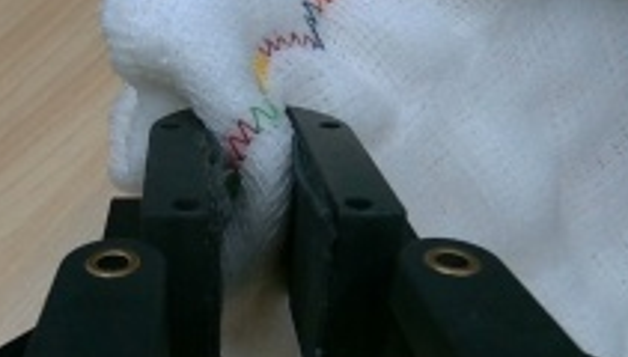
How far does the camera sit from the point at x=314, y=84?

~4.1 inches

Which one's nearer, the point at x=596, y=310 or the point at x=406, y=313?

the point at x=406, y=313

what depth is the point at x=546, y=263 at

~5.2 inches

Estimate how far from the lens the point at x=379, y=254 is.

~3.1 inches

